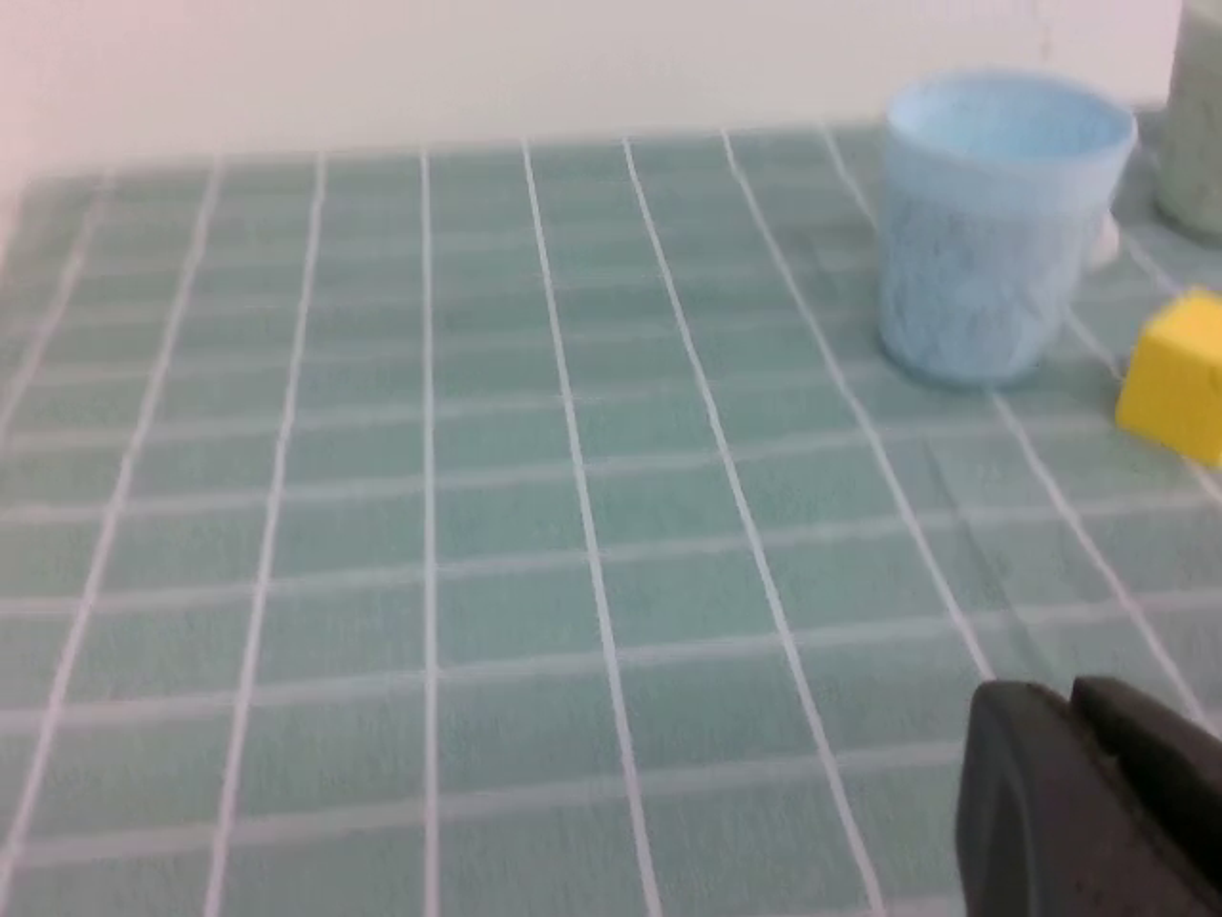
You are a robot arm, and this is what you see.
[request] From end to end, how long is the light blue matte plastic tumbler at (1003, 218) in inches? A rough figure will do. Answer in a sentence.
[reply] From one end to the other, the light blue matte plastic tumbler at (1003, 218) is roughly 4 in.
